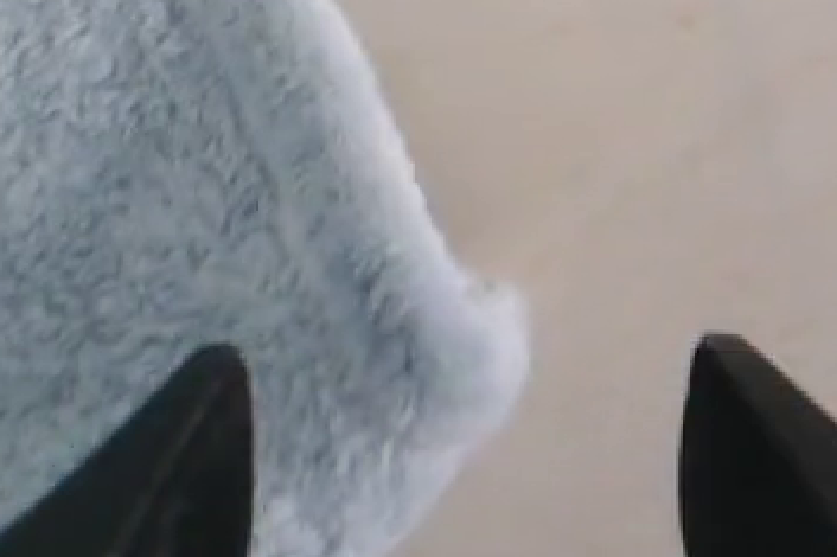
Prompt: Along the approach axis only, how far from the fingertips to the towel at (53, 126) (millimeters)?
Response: 66 millimeters

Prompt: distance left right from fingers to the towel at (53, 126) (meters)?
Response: 0.062 meters left

